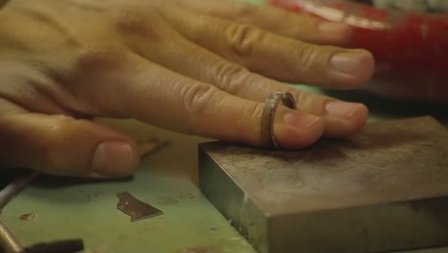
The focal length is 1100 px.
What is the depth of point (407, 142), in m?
0.383
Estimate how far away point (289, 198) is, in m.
0.338
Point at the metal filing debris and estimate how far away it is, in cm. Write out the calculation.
Pixel: (135, 207)
Opposite edges: (117, 195), (161, 214)
Apparent size = sqrt((161 - 117)^2 + (214 - 195)^2) = 48 px
Real size: about 1.6 cm
Depth = focal length * real size / apparent size = 1100 * 1.6 / 48 = 36.7 cm
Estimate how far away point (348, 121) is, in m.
0.387
